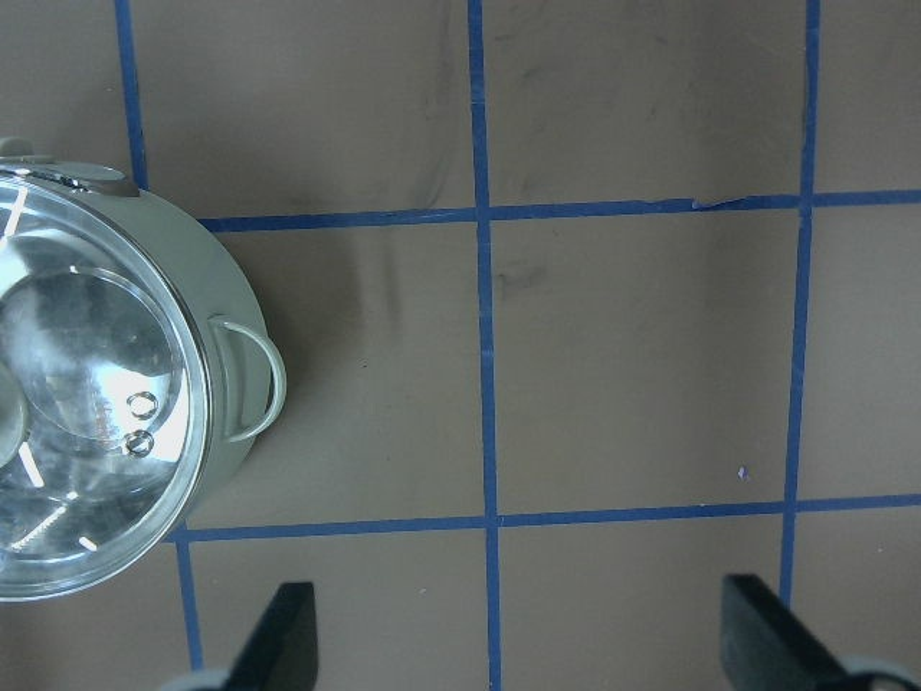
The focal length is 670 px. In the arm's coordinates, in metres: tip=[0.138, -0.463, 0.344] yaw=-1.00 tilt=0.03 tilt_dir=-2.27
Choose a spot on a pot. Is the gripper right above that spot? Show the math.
Pot: at (141, 367)
Going straight down, the gripper lands at: (476, 364)
Error right in the picture ≈ -0.223 m
Error up in the picture ≈ 0.012 m
Picture right, in the arm's axes = (cos(yaw), sin(yaw)) = (cos(-1.00), sin(-1.00)) = (0.540, -0.841)
Picture up, in the arm's axes = (-sin(yaw), cos(yaw)) = (0.841, 0.540)
Move = error right × picture right + error up × picture up = -0.223 × (0.540, -0.841) + 0.012 × (0.841, 0.540) = (-0.110, 0.194) m
New position = tip + move = (0.138, -0.463) + (-0.110, 0.194) = (0.028, -0.269) m
Distance to move = √((-0.110)² + 0.194²) = 0.223 m
Lined up (within 0.02 m)? 0.223 ≥ 0.02, so no
